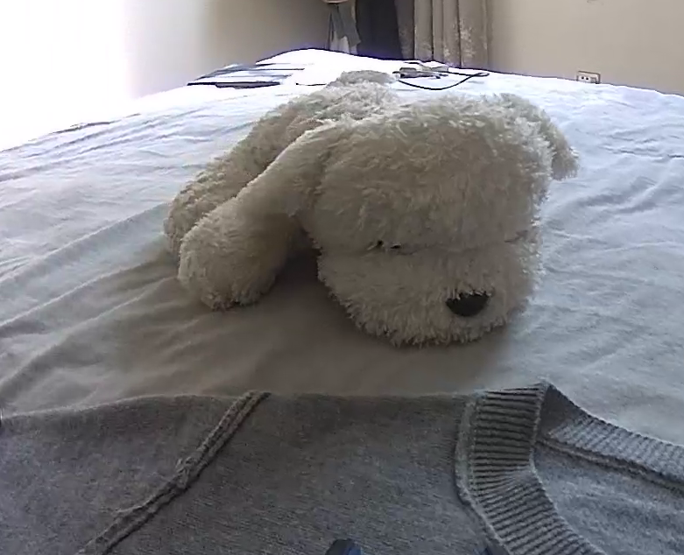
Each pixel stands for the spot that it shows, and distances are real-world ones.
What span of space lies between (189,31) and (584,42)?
1293 mm

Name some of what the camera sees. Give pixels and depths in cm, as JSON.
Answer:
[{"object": "white plush dog", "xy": [400, 214], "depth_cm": 28.9}, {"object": "grey knit sweater", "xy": [680, 521], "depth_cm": 18.3}]

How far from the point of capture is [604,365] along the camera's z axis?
27.6 centimetres

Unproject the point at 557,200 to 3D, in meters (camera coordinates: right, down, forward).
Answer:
(0.165, -0.064, 0.489)

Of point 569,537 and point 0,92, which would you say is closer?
point 569,537

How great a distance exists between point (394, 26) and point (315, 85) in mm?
1261

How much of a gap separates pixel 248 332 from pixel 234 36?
2.024m

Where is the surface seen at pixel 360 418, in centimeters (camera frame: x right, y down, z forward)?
(0.7, 5.5, 25.2)

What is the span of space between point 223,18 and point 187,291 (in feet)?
6.414

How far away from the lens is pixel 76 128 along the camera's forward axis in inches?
42.90

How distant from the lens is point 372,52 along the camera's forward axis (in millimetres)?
2346

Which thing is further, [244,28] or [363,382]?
[244,28]

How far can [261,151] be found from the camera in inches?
17.62

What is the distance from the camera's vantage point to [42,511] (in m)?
0.219

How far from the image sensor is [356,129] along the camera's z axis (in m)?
0.307

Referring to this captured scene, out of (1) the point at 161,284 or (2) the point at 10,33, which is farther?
(2) the point at 10,33

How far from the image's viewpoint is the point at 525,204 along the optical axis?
0.952 ft

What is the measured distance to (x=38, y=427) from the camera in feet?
0.878
